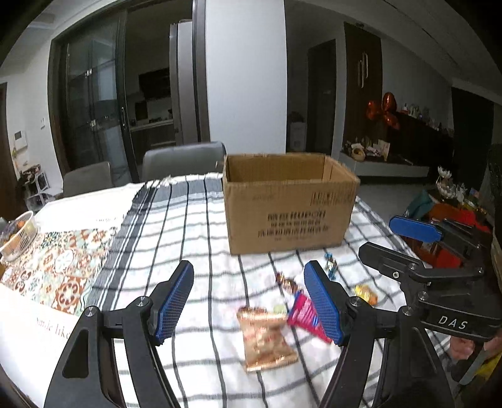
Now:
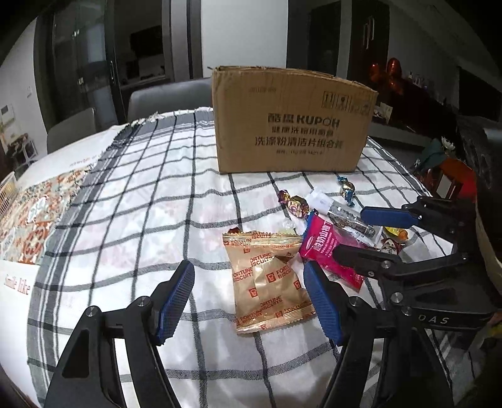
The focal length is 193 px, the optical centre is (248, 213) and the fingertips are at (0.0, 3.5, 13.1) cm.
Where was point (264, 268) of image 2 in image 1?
[262, 334]
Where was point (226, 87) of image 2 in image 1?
[235, 196]
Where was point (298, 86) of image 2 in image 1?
[291, 192]
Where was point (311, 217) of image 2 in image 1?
[297, 296]
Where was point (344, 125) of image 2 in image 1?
[330, 215]
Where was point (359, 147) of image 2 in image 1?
[343, 226]
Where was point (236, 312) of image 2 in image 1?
[245, 359]
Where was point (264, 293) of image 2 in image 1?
[263, 349]
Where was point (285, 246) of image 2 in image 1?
[277, 319]
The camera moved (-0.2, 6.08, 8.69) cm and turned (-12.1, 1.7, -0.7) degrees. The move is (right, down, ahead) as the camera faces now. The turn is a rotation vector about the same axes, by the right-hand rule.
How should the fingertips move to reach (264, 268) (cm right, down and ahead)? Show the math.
Same point in image 1: (262, 334)
Lens distortion: too large to triangulate
Depth by eye ≈ 13.7 cm
Right of the camera = (x - centre x) × depth / focal length = (264 - 248) × 13.7 / 193 = 1.1 cm
Down from the camera = (y - centre y) × depth / focal length = (268 - 213) × 13.7 / 193 = 3.9 cm
From the fingertips = (right, down, depth) - fingertips = (1.1, 3.9, 13.7) - (0.0, 3.5, 13.1) = (1.1, 0.4, 0.6) cm
Would closing now pinch that exact spot? yes
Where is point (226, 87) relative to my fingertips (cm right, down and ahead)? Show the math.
Same point in image 1: (235, 196)
Lens distortion: too large to triangulate
Depth by eye ≈ 18.6 cm
Right of the camera ≈ -2.5 cm
Down from the camera ≈ -14.4 cm
From the fingertips = (right, down, depth) - fingertips = (-2.5, -14.4, 18.6) - (0.0, 3.5, 13.1) = (-2.5, -17.9, 5.5) cm
Would closing now pinch that exact spot? no
